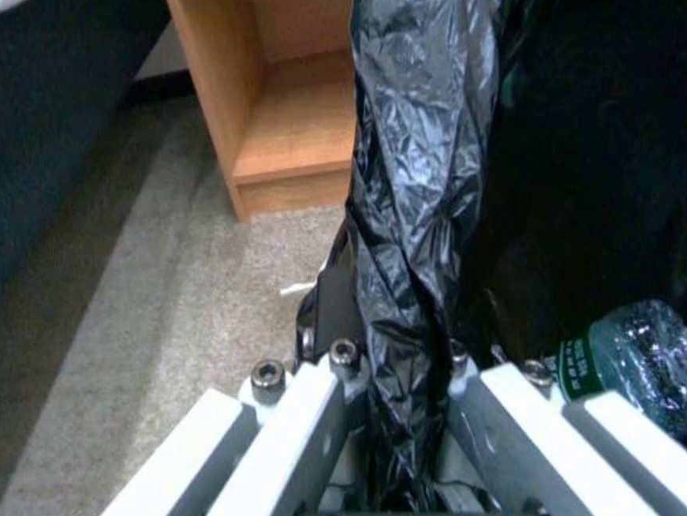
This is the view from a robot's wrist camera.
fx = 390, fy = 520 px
What's the depth to pixel [54, 304]? Tell me briefly.
Answer: About 62.1 cm.
How much further away from here is pixel [316, 173] than pixel [628, 206]? Answer in a sentence.
Answer: Pixel [316, 173] is 42.7 cm farther back.
I'd like to know how much farther pixel [662, 222] is than pixel [676, 50] from where the camera is. Answer in a sentence.
Answer: I'd say 2.9 cm.
